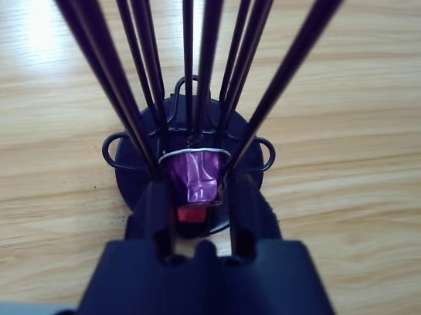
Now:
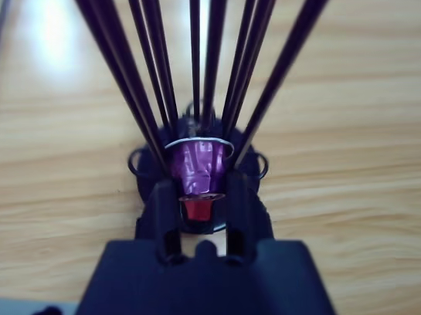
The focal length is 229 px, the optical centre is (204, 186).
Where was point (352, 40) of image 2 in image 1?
[359, 16]
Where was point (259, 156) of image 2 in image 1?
[262, 143]
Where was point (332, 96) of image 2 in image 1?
[341, 76]
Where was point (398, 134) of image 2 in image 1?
[414, 119]
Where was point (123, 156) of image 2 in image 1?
[98, 144]
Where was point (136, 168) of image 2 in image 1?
[114, 159]
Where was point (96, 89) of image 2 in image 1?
[69, 68]
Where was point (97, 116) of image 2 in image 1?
[69, 98]
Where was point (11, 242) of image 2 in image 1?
out of view
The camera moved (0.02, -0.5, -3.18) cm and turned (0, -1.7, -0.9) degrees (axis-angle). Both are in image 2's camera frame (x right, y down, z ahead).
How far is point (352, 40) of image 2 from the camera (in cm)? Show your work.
In image 1: (359, 16)
Lens distortion: too large to triangulate
Estimated depth ≈ 24.9 cm
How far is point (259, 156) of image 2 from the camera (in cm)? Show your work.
In image 1: (262, 143)
Lens distortion: small
Corrected for the turn = (262, 143) rotated by (0, 1.7, 0.9) degrees = (270, 144)
Shift in y = 144 − 156 = -12 px
Pixels from centre = 144 − 186 = -42 px
Depth = (focal length × move down − pixels from centre × move ahead) ÷ shift = (229 × (-0.5) − (-42) × (-3.18)) ÷ (-12) = (-114.5 − 133.56) ÷ (-12) = -248.06 ÷ (-12) = 20.7 cm
